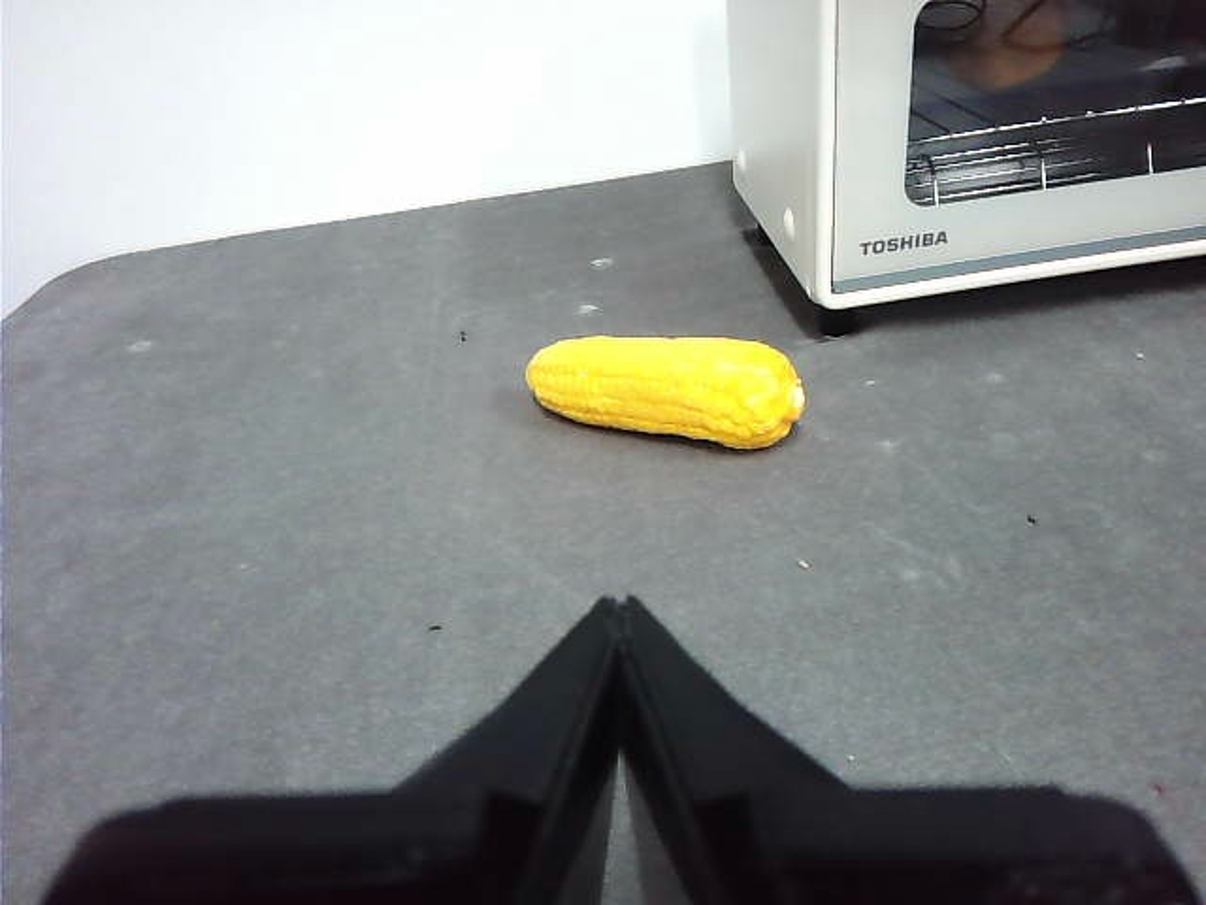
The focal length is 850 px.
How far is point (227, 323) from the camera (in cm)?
56.4
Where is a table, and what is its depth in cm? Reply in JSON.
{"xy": [281, 493], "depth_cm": 38.3}
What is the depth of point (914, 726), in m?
0.243
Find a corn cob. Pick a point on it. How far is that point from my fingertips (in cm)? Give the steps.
Where the fingertips would meet: pixel (623, 659), depth ~ 12.3 cm
Corn cob: pixel (666, 389), depth ~ 35.9 cm
Forward = object depth - fingertip depth = 35.9 - 12.3 = 23.6 cm
Right of the fingertips ~ 2.0 cm
Down from the fingertips ~ -5.7 cm
Total distance = sqrt(forward**2 + right**2 + down**2) = sqrt(23.6**2 + 2.0**2 + (-5.7)**2) = 24.4 cm
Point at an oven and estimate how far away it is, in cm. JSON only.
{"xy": [980, 142], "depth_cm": 37.6}
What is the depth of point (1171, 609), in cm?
26.6
